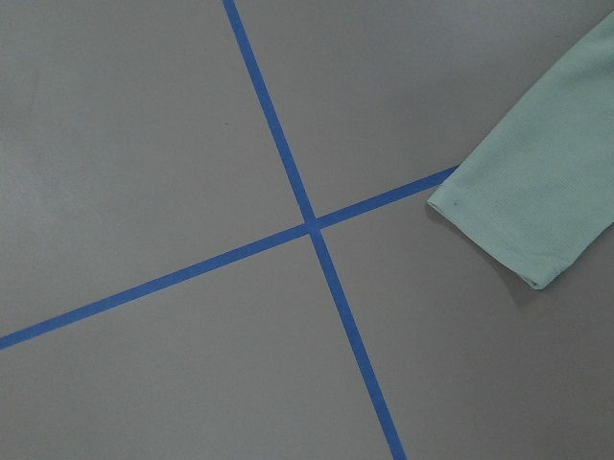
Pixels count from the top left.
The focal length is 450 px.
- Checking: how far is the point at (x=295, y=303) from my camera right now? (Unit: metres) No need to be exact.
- ~0.37m
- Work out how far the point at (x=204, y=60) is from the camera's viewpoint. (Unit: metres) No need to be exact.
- ~0.40m
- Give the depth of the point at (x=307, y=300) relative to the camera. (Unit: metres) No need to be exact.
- ~0.37m
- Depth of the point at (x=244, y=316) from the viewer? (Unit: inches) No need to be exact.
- ~15in
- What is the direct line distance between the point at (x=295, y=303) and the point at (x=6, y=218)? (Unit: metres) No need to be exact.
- ~0.27m
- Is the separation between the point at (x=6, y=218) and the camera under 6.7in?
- No
